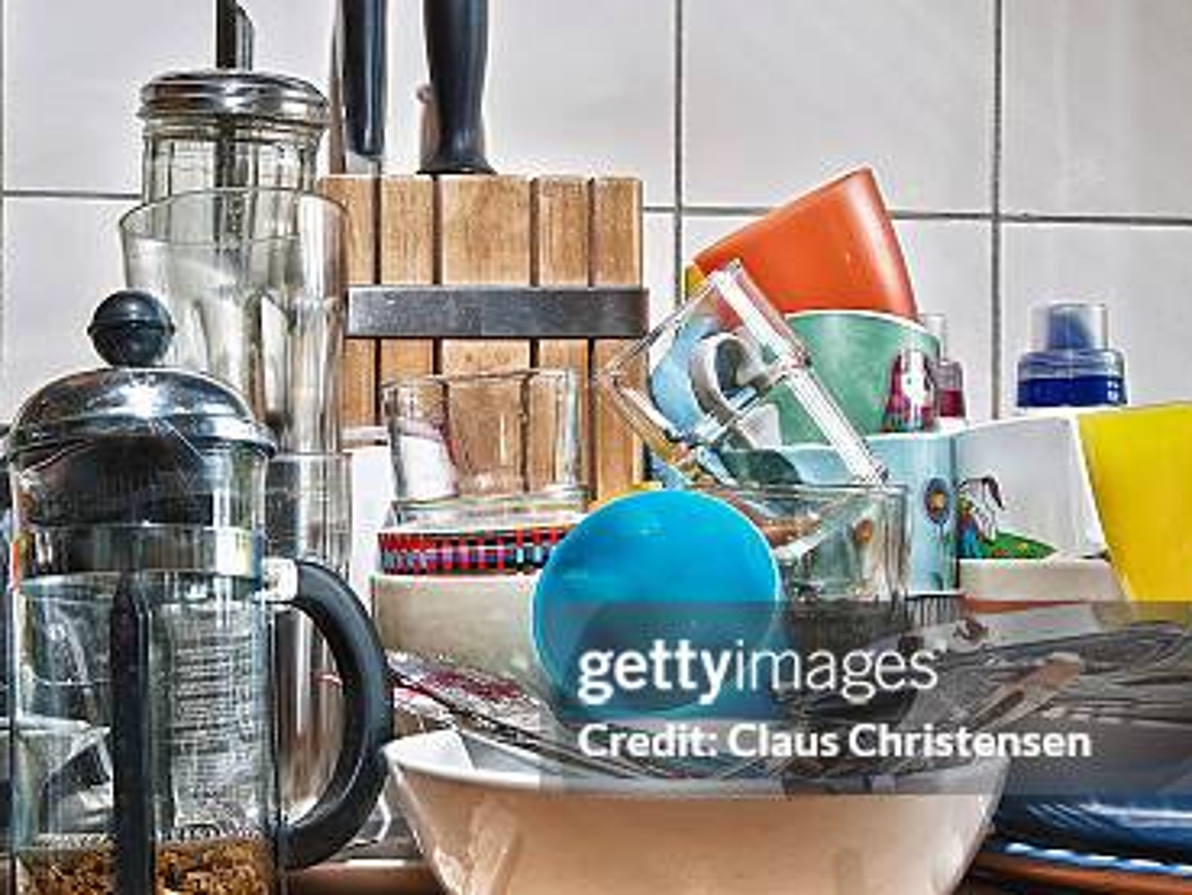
Question: Find the true width of the wooden knife block at pixel (486, 260).
Answer: Somewhere near 0.143 m.

Question: What is the true length of the clear drinking glass at pixel (731, 392), not its size in pixels?
Answer: around 0.105 m

Question: Would you mind estimating how wide the clear drinking glass at pixel (731, 392) is?
Answer: Somewhere near 0.072 m.

Question: Between the french press coffee maker at pixel (163, 660) and the wooden knife block at pixel (486, 260), which is further from where the shot was taken?
Answer: The wooden knife block sits farther back.

